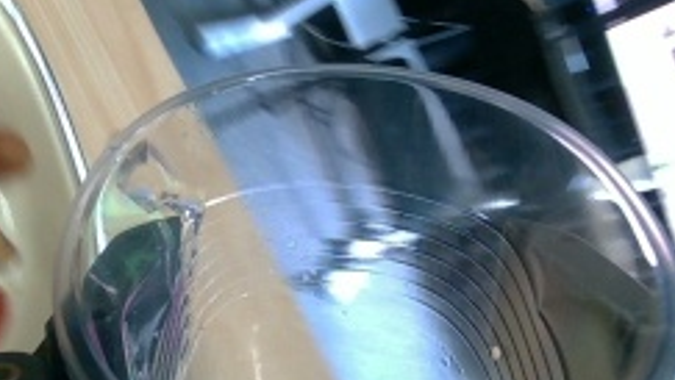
farther object (the surface at (620, 101) | the surface at (109, 87)) ... the surface at (620, 101)
farther object (the surface at (20, 364) | the surface at (43, 37)) ... the surface at (43, 37)
farther object (the surface at (506, 51) | the surface at (670, 18)) ... the surface at (670, 18)
range to the surface at (598, 31) ... 1.76 m
